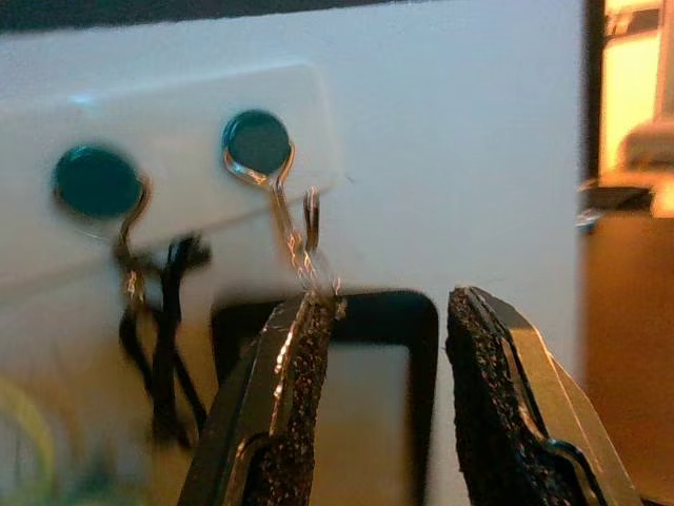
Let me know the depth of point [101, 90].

Roughly 0.105 meters.

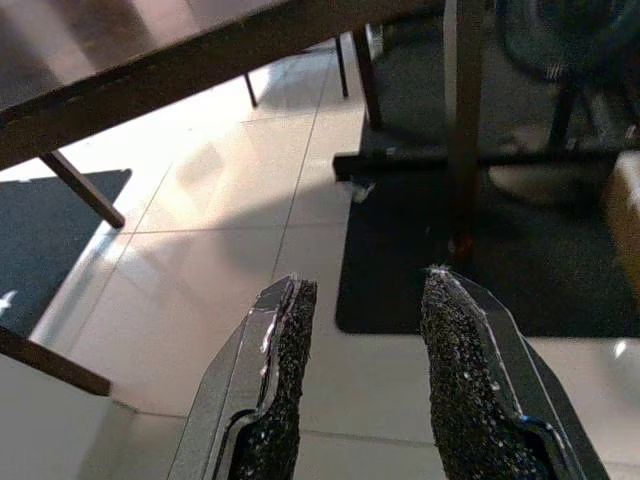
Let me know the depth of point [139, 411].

Roughly 0.941 meters.

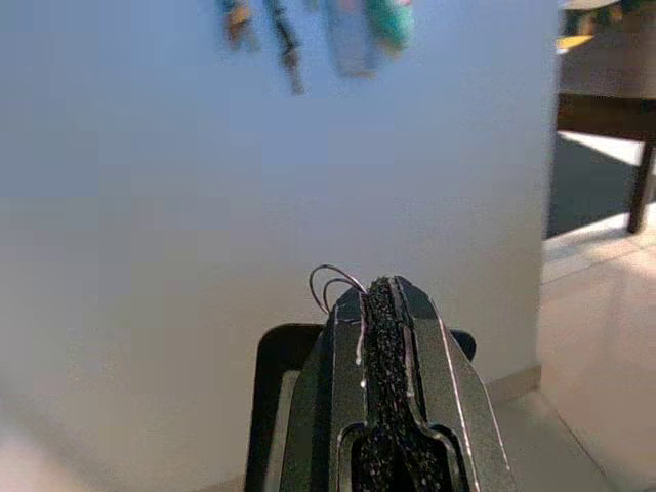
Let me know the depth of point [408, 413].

Roughly 0.067 meters.

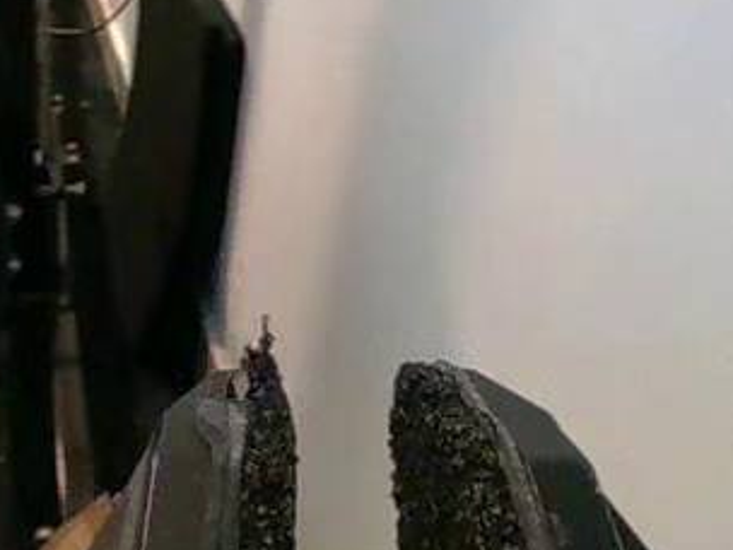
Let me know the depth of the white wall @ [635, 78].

Roughly 0.435 meters.

